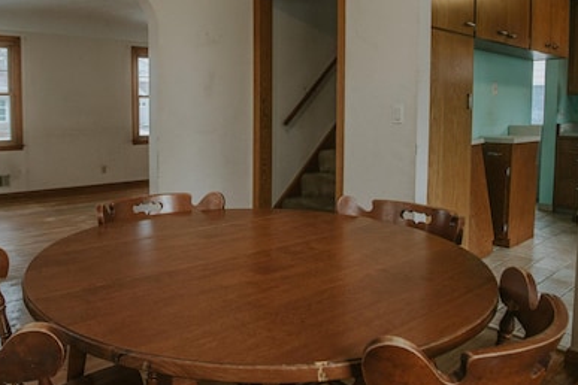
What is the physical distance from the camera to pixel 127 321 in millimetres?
1007

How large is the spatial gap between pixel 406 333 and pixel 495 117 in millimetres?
4952

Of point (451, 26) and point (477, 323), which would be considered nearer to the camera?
point (477, 323)

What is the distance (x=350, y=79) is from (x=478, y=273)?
2132 millimetres

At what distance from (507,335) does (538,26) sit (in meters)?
4.11

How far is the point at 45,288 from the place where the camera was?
1156mm

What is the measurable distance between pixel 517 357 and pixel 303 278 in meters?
0.57

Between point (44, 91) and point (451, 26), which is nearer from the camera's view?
point (451, 26)

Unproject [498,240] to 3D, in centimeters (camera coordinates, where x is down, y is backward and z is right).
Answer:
(42, -454, 185)

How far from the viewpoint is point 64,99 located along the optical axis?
21.9ft

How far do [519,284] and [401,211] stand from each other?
98 centimetres

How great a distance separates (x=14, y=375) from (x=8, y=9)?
6654 mm

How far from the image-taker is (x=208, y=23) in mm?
3640

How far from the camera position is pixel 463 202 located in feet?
12.5

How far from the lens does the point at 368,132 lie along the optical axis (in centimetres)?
326

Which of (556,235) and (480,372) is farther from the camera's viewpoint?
(556,235)

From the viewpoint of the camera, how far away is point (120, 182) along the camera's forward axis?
7.57 m

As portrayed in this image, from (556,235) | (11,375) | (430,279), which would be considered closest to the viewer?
(11,375)

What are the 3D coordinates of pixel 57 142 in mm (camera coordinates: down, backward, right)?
(-752, -6724, -3512)

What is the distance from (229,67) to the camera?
12.6 ft

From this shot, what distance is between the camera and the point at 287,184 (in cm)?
455

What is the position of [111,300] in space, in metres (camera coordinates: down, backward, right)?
(0.26, -1.11, -0.43)

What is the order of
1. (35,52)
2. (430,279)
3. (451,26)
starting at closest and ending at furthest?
(430,279), (451,26), (35,52)
